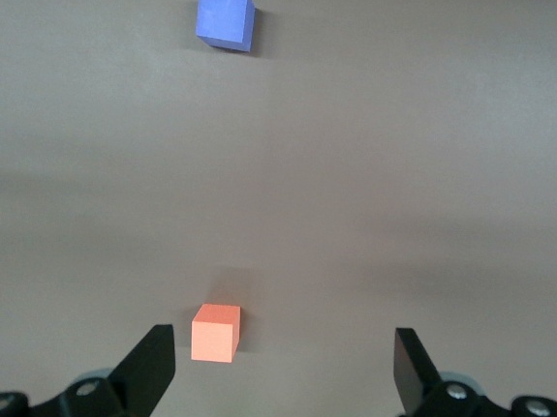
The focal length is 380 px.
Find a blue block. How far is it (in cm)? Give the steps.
Location: (225, 21)
Opposite edges: (197, 15), (253, 22)
Size in pixels = √((253 - 197)² + (22 - 15)²) = 56 px
Actual size ≈ 7.0 cm
Distance from the camera = focal length · actual size / size in pixels = 380 · 7.0 / 56 = 47.5 cm
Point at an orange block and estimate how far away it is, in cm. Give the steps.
Location: (216, 321)
Opposite edges: (213, 360), (217, 305)
Size in pixels = √((217 - 213)² + (360 - 305)²) = 55 px
Actual size ≈ 8.0 cm
Distance from the camera = focal length · actual size / size in pixels = 380 · 8.0 / 55 = 55.3 cm
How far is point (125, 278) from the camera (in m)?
0.592
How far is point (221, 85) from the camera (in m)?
0.537
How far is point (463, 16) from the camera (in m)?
0.522
